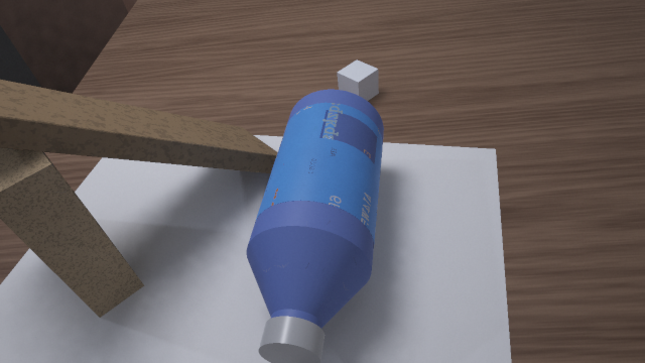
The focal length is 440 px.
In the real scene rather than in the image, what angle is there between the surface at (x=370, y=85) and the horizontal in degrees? 90°
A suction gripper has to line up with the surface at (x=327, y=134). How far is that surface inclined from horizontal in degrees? 6°
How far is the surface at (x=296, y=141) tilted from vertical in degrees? 65°
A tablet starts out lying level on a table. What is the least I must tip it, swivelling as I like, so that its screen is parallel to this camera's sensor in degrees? 45°
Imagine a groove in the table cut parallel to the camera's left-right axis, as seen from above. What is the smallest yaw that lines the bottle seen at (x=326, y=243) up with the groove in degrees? 81°
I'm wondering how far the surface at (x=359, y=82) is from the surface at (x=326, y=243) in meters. 0.202 meters
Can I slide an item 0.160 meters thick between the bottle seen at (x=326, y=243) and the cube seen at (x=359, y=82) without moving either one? Nope
